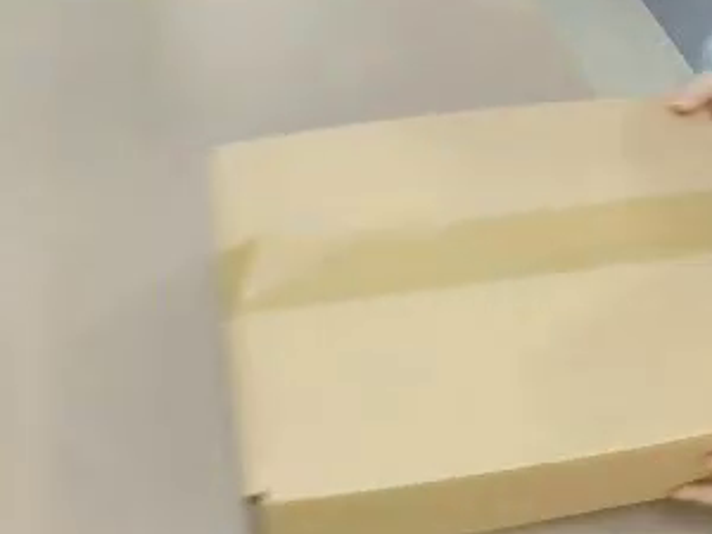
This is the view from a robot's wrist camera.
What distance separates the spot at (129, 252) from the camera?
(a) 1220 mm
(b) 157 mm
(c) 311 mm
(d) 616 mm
(d) 616 mm
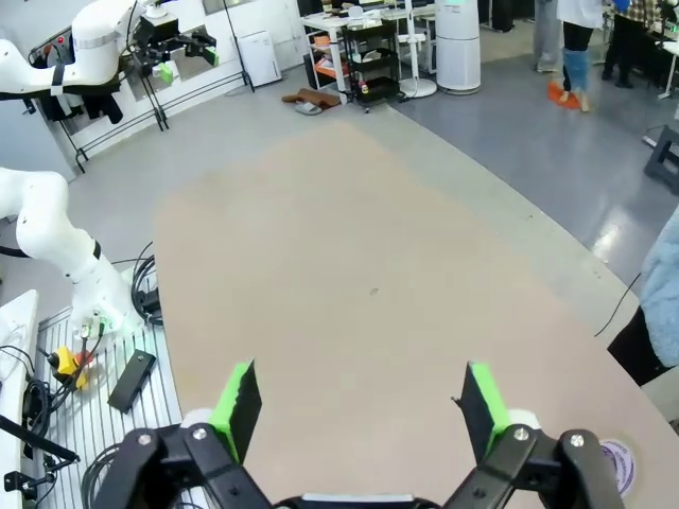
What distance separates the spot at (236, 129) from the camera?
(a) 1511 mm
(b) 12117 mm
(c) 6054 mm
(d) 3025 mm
(d) 3025 mm
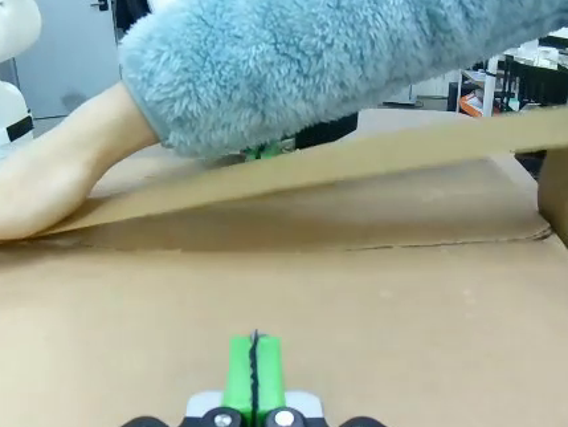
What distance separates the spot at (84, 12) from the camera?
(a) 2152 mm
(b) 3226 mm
(b) 3226 mm
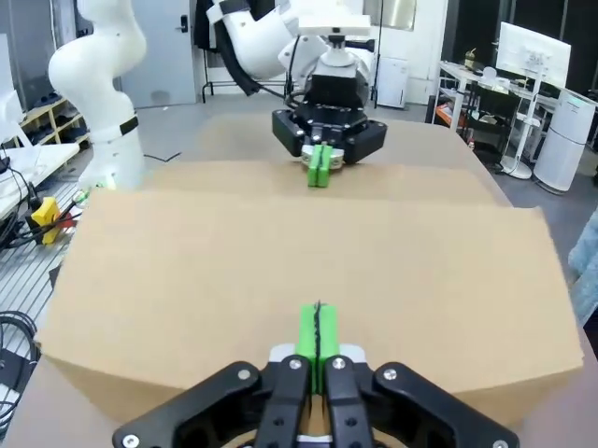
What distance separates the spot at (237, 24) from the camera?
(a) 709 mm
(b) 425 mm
(b) 425 mm
